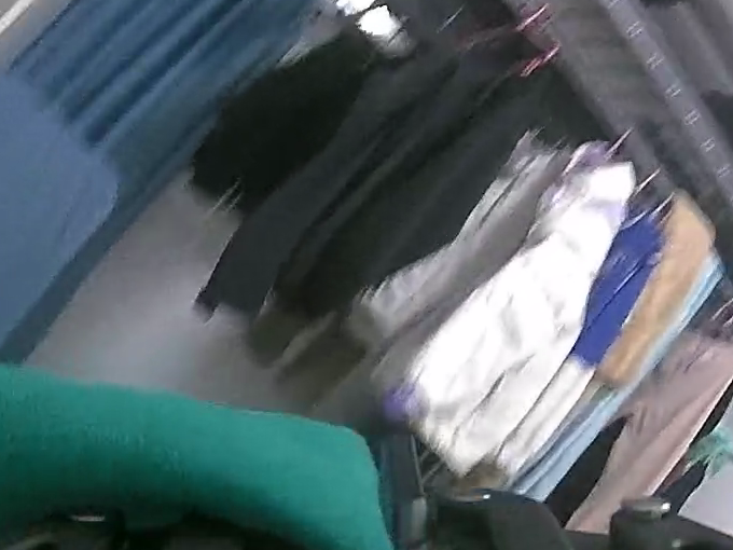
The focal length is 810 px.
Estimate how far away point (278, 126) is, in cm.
202.5
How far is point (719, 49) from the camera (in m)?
2.239
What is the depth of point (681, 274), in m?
2.031
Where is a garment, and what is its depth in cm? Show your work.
Pixel: (498, 351)
Edges: (490, 278), (571, 343)
Apparent span = sqrt((571 - 490)^2 + (343 - 278)^2) = 104 px
Actual span ≈ 23.9 cm
Depth = focal length * actual span / apparent span = 810 * 23.9 / 104 = 186.1 cm
